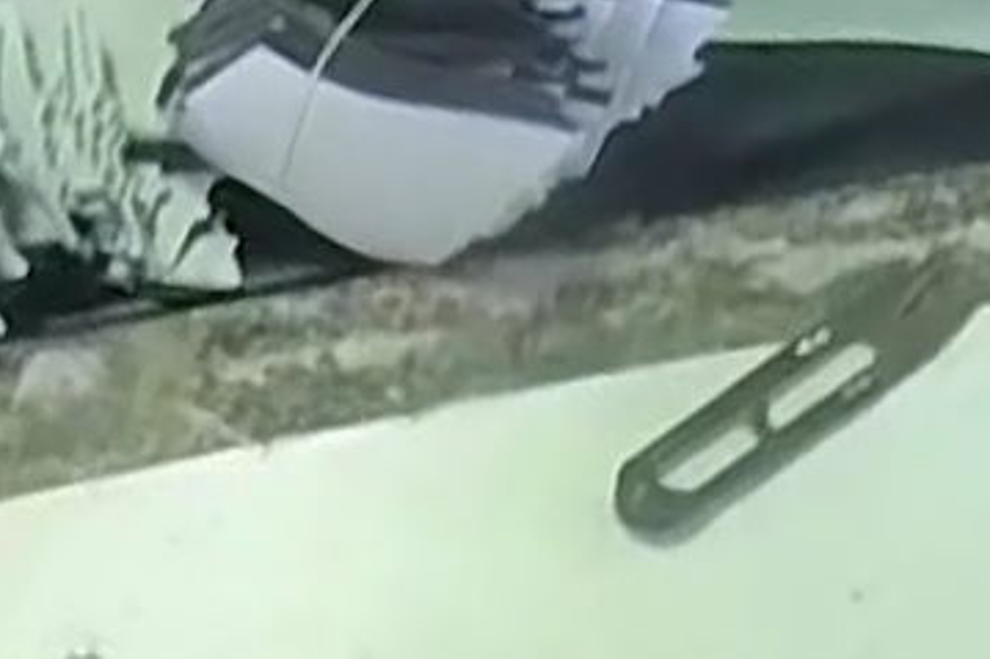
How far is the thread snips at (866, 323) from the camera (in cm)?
43.1
